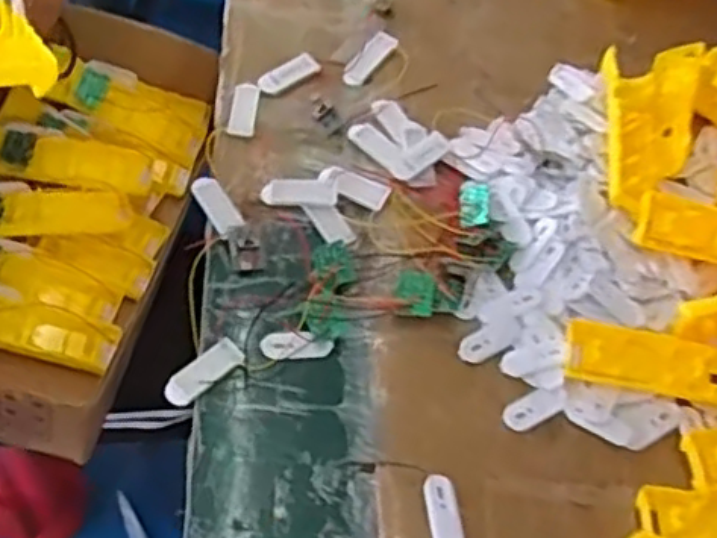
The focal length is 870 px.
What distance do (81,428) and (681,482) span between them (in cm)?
40.5

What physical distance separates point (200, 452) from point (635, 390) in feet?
1.006

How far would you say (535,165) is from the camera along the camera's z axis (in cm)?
69.5

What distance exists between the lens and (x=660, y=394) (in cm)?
63.2

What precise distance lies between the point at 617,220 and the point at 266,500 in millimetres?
338

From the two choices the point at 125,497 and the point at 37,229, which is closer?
the point at 37,229

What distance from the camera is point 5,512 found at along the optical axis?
3.487 feet

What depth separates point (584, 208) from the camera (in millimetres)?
677

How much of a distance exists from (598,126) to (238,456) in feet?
1.305

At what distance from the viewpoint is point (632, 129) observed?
2.327 ft

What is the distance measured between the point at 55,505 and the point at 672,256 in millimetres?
865

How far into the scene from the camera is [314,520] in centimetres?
54.5

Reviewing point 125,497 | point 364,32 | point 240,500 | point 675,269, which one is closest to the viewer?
point 240,500

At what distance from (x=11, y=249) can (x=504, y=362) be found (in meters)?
0.386

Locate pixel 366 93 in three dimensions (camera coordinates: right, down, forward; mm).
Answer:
(6, -147, 736)

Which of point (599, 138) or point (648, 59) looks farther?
point (648, 59)

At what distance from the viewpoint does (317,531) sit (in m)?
0.542

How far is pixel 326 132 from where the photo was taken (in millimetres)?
712

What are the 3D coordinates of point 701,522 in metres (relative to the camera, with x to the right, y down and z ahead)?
(0.221, 0.164, 0.574)

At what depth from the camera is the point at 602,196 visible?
683 mm

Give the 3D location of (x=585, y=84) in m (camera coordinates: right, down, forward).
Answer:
(0.192, -0.157, 0.759)

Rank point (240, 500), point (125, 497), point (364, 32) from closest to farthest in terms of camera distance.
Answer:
point (240, 500) → point (364, 32) → point (125, 497)
